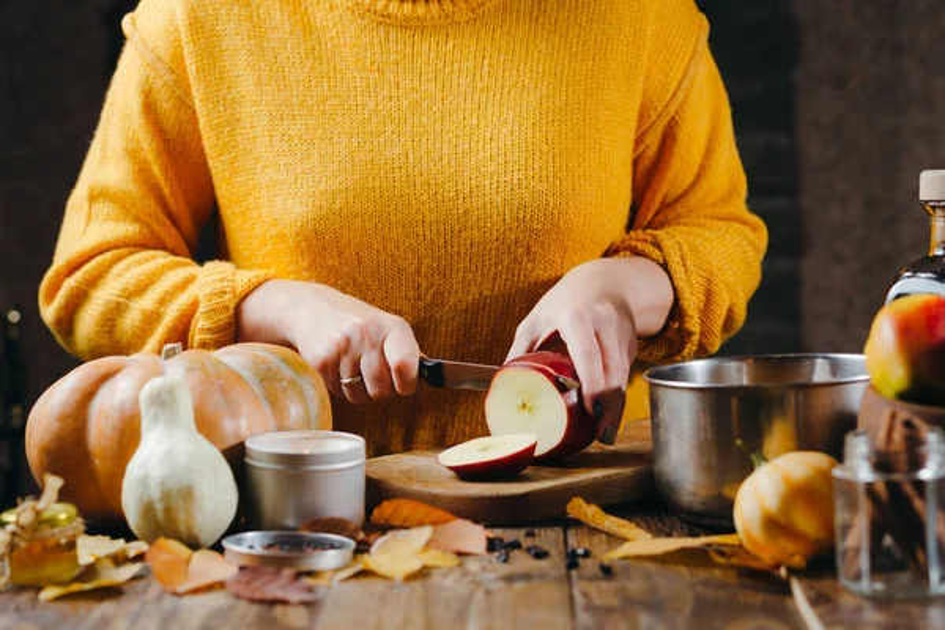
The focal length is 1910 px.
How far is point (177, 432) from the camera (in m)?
1.303
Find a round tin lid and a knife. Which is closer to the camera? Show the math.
Round tin lid: at (289, 550), depth: about 128.2 cm
Knife: at (470, 375), depth: about 162.9 cm
Depths: 128.2 < 162.9
Answer: round tin lid
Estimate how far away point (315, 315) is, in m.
1.615
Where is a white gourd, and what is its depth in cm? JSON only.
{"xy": [177, 473], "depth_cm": 128.8}
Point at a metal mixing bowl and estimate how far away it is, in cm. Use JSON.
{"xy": [747, 416], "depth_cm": 130.4}
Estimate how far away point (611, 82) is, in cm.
179.8
